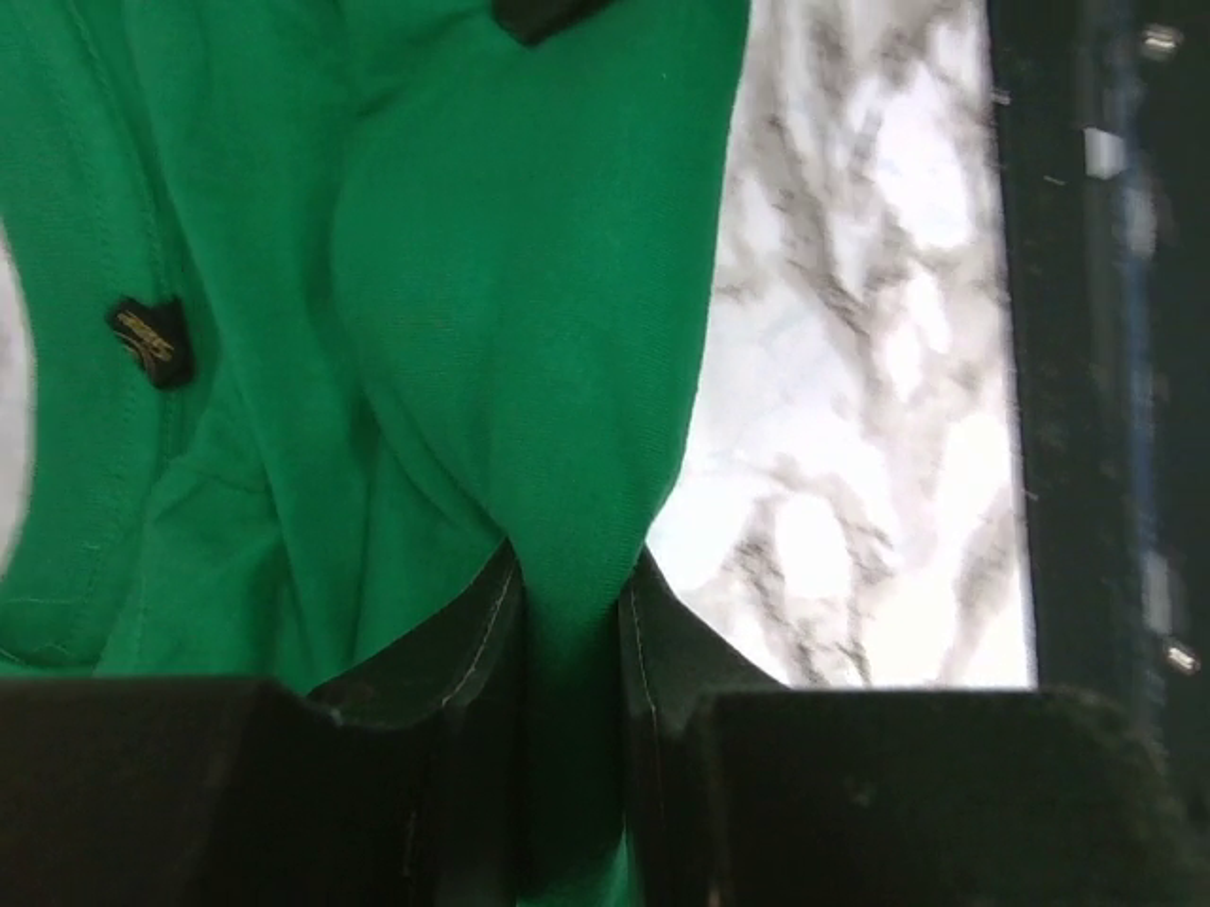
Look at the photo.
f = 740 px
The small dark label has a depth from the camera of 14 centimetres.
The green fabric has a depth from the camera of 13 centimetres.
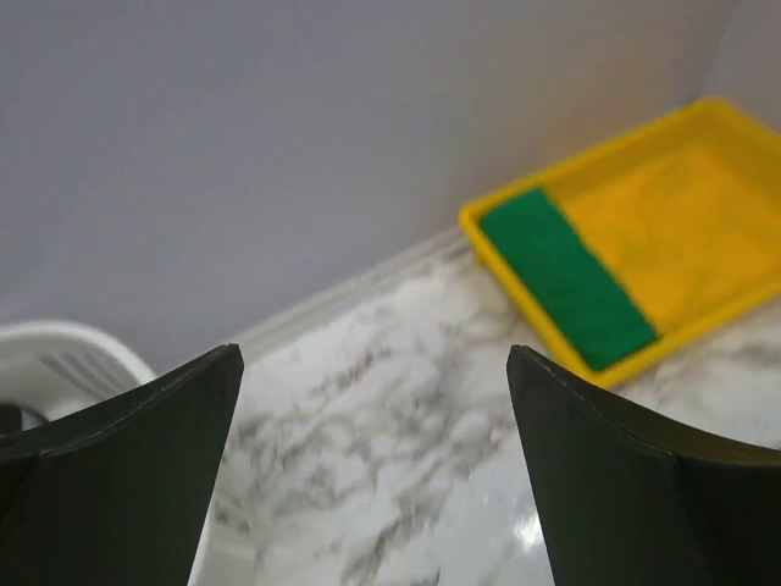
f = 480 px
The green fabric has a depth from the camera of 51 centimetres.
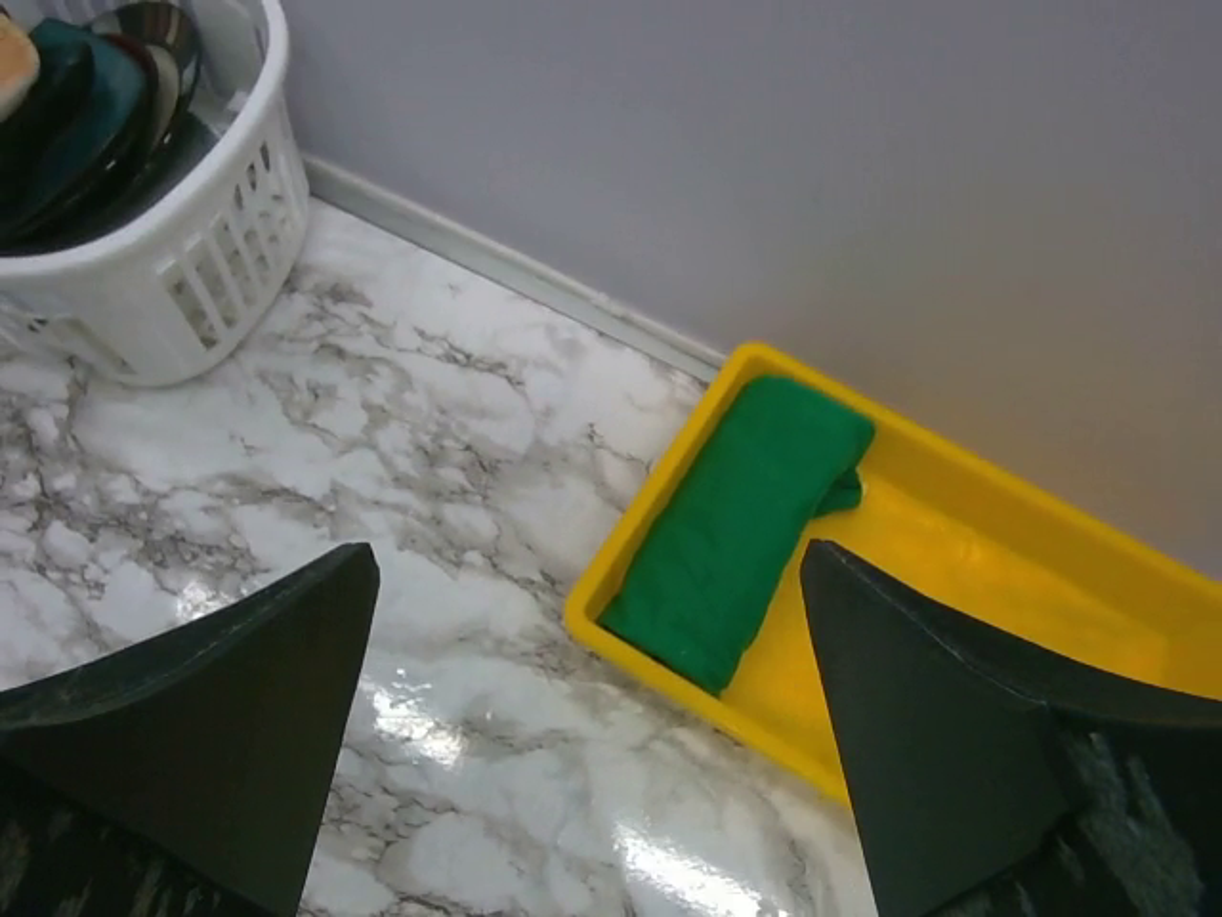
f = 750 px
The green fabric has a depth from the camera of 49 centimetres.
